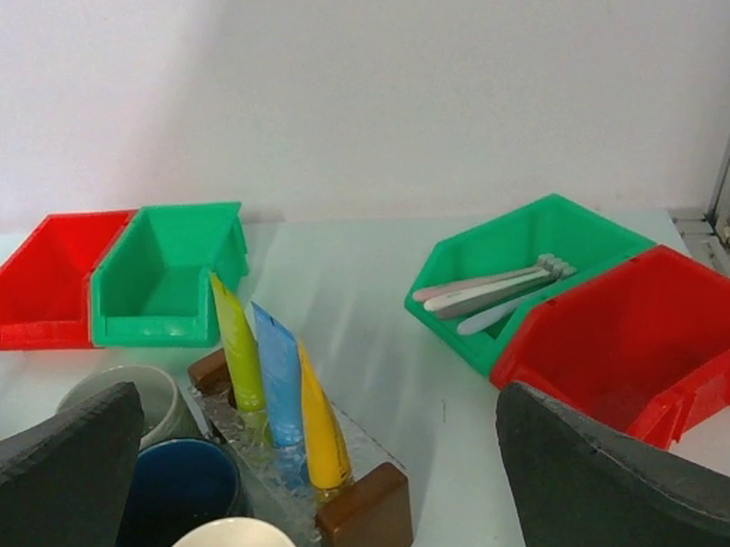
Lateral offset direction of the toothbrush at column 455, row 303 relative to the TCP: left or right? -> Easy: right.
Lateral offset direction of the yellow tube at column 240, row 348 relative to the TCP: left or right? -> Easy: left.
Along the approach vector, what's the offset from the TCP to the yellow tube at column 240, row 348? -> 6.4 in in the pointing direction.
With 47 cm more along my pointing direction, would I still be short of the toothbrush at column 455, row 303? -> No
